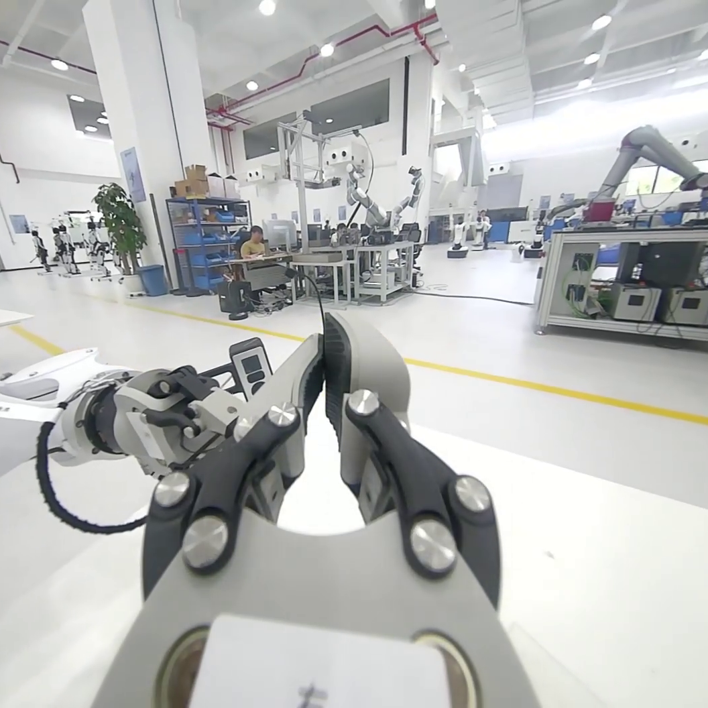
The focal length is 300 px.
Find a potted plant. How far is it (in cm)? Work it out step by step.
Position in the image: (112, 202)
Edges: (111, 242), (143, 230)
Size in the image = √((143 - 111)² + (242 - 230)²) = 34 px
Real size ≈ 55.6 cm
Depth = focal length × real size / size in the image = 300 × 55.6 / 34 = 490.6 cm
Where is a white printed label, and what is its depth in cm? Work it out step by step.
Position in the image: (256, 662)
Edges: (202, 661), (443, 661)
Size in the image = 443 - 202 = 241 px
Real size ≈ 3.7 cm
Depth = focal length × real size / size in the image = 300 × 3.7 / 241 = 4.6 cm
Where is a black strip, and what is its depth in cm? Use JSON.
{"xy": [405, 57], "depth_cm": 555.1}
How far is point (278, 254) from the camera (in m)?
4.206
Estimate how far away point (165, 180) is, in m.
4.495
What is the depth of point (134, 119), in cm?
407.9
